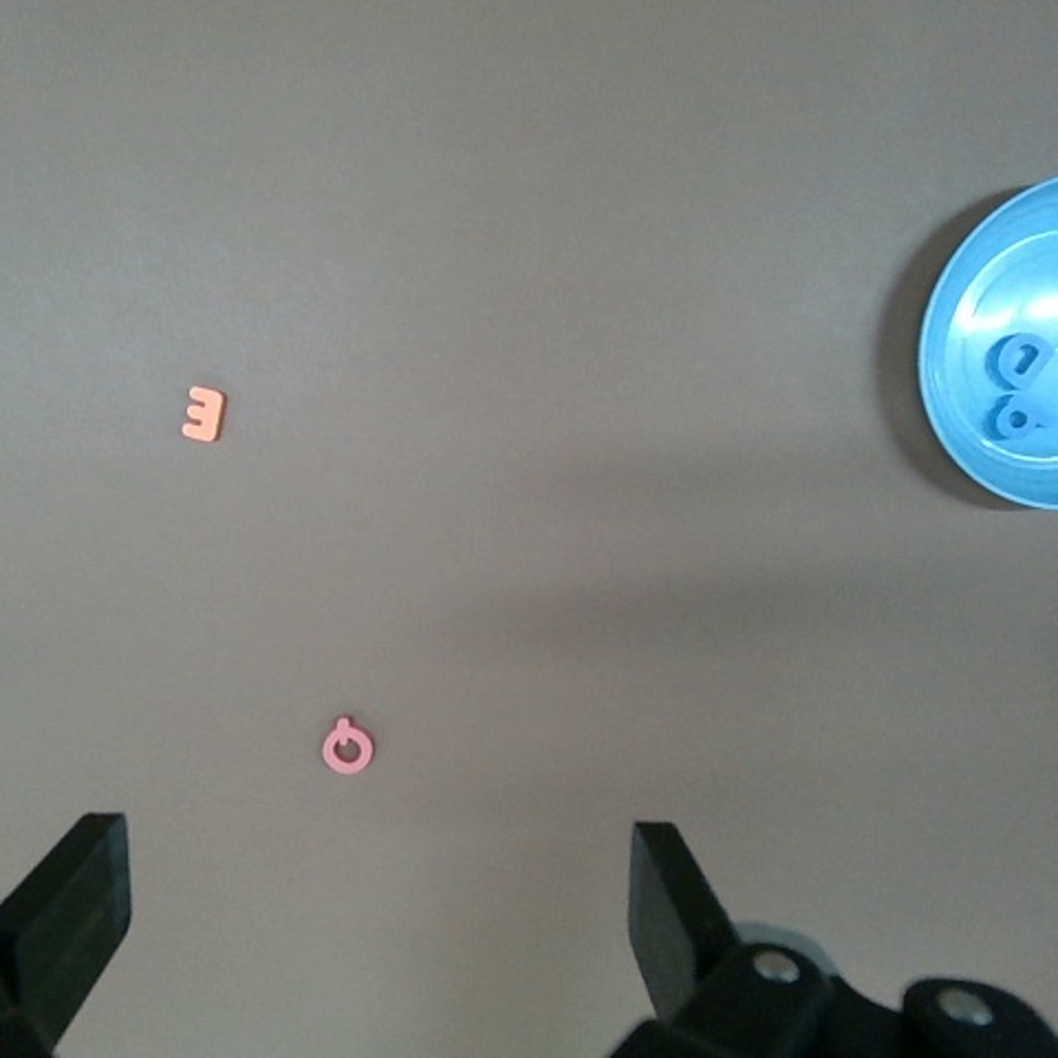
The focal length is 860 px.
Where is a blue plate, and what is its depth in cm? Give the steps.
Location: (1028, 325)
Edge pixels: (1026, 192), (1026, 503)
Span in the image = 503 - 192 = 311 px
Physical span ≈ 18.3 cm
Distance = focal length · physical span / span in the image = 860 · 18.3 / 311 = 50.6 cm
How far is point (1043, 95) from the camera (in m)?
0.502
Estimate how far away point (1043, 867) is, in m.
0.589
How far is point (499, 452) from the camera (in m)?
0.541
